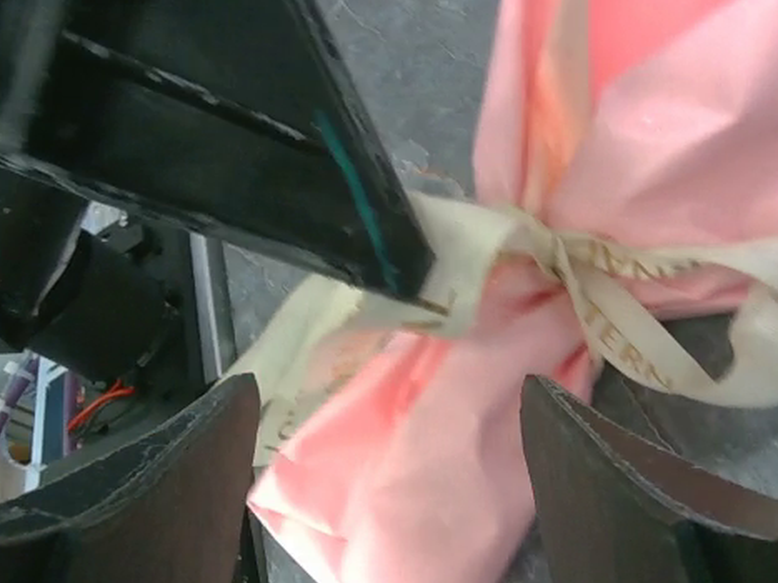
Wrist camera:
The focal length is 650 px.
To line up with the cream ribbon, the gripper must shift left.
